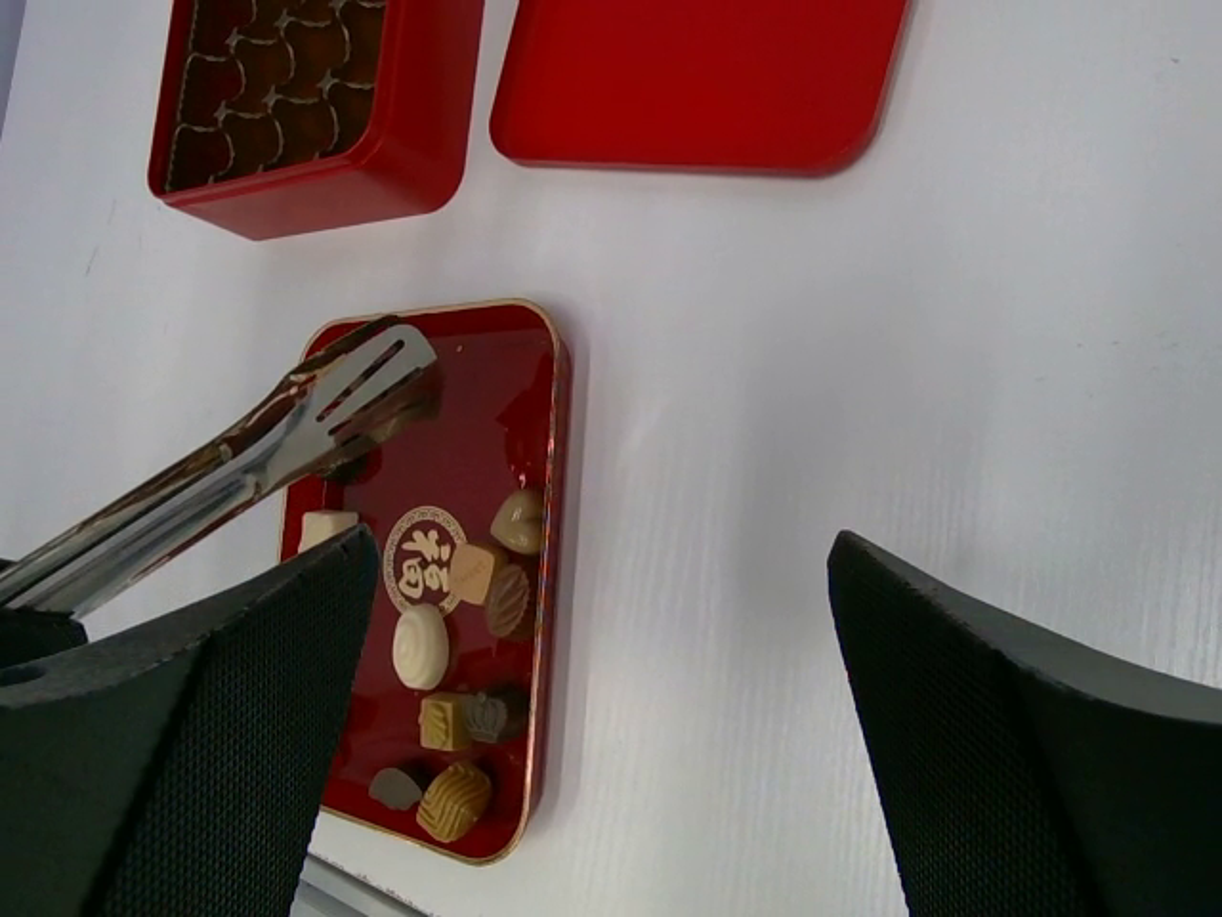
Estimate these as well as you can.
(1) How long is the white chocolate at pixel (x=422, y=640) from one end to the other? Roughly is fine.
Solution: Around 4 cm
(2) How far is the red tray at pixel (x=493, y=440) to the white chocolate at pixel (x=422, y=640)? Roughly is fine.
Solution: Around 10 cm
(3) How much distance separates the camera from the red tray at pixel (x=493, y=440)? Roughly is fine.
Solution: Around 35 cm
